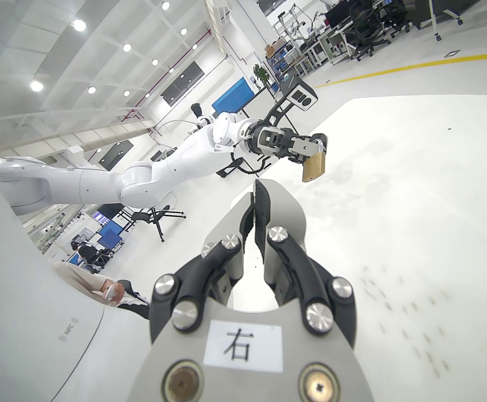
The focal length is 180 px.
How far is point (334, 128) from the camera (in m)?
0.563
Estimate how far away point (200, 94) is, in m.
5.927
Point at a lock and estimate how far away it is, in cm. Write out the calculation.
Position in the image: (313, 166)
Opposite edges: (305, 160), (325, 161)
Span in pixels = √((325 − 305)² + (161 − 160)²) = 20 px
Physical span ≈ 3.3 cm
Distance from the camera = focal length × physical span ÷ span in pixels = 180 × 3.3 ÷ 20 = 29.7 cm
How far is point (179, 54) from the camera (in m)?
5.506
